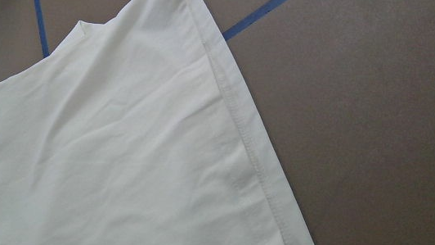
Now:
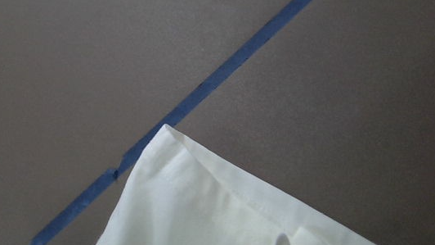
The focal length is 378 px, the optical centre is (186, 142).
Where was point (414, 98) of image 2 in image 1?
[342, 73]
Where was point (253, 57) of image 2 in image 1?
[255, 23]
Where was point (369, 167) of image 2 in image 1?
[293, 113]
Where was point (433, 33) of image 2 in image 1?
[377, 26]
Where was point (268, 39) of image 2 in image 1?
[269, 11]
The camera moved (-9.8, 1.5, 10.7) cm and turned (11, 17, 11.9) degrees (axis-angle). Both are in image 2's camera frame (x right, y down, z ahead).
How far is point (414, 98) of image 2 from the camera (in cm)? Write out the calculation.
In image 1: (342, 73)
Lens distortion: small
With the camera's turn undone = (342, 73) rotated by (-11, -17, -11.9) degrees = (212, 132)
Disparity in x = 212 - 414 = -202 px
Pixels from centre = 212 - 186 = 26 px
Depth = (focal length * move right - pixels from centre * move ahead) / disparity = (378 * (-9.8) - 26 * 10.7) / (-202) = (-3704.4 - 278.2) / (-202) = -3982.6 / (-202) = 19.7 cm
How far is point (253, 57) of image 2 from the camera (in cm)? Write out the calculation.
In image 1: (255, 23)
Lens distortion: small
With the camera's turn undone = (255, 23) rotated by (-11, -17, -11.9) degrees = (124, 100)
Disparity in x = 124 - 253 = -129 px
Pixels from centre = 124 - 186 = -62 px
Depth = (focal length * move right - pixels from centre * move ahead) / disparity = (378 * (-9.8) - (-62) * 10.7) / (-129) = (-3704.4 - (-663.4)) / (-129) = -3041 / (-129) = 23.6 cm
